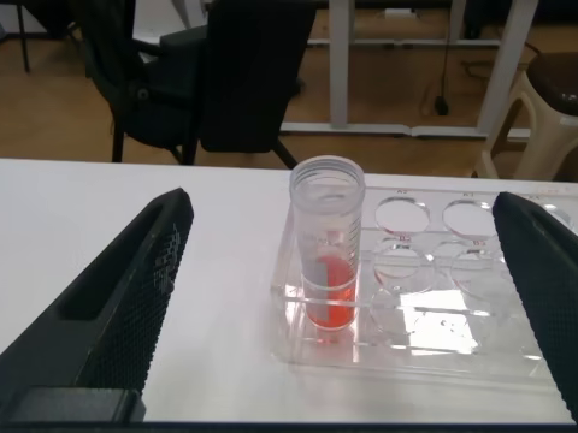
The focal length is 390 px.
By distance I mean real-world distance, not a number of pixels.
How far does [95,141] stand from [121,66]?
110.5 cm

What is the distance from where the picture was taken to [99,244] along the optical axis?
31.2cm

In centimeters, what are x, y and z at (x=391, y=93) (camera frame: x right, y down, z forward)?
(49.9, -59.6, 186.4)

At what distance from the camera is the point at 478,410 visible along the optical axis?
0.198 m

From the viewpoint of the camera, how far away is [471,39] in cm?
223.8

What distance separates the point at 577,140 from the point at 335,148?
0.859 meters

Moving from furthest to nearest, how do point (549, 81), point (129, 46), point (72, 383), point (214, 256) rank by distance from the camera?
point (549, 81), point (129, 46), point (214, 256), point (72, 383)

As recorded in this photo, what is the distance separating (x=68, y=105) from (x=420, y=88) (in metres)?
1.773

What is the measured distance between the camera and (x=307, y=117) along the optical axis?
1.775m

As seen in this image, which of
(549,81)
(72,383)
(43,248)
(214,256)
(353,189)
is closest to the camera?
(72,383)

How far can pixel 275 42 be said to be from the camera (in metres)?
0.816

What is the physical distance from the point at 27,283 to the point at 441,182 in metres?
0.330

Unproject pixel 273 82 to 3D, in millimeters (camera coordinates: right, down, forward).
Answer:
(-31, -294, 864)

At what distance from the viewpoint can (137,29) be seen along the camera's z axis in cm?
187.7

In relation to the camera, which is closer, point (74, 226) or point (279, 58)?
point (74, 226)

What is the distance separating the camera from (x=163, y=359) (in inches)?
9.39

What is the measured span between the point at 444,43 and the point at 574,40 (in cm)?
75.8

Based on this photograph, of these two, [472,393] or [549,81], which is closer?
[472,393]

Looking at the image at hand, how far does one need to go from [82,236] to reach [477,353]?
297mm

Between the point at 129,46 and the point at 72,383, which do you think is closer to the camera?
the point at 72,383

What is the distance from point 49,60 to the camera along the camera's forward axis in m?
2.471

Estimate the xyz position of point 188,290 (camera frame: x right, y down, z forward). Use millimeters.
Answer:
(-68, 51, 273)

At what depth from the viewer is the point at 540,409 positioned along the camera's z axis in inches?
7.67
